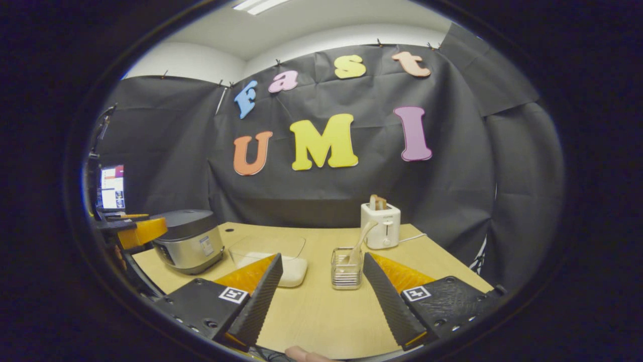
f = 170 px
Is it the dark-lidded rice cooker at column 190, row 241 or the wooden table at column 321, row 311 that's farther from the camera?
The dark-lidded rice cooker is deeper.

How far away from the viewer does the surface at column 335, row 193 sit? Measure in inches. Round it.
32 inches from the camera.

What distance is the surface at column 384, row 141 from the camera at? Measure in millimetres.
About 685 millimetres from the camera.

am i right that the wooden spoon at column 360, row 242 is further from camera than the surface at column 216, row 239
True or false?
false

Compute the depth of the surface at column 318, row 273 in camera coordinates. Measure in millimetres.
I'd estimate 418 millimetres.

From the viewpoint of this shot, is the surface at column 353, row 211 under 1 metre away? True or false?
true

